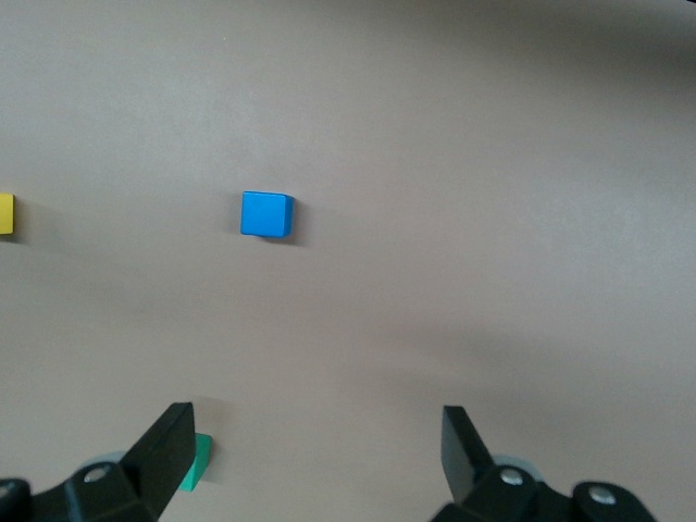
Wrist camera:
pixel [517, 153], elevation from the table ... 0.0cm
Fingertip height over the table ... 36.7cm
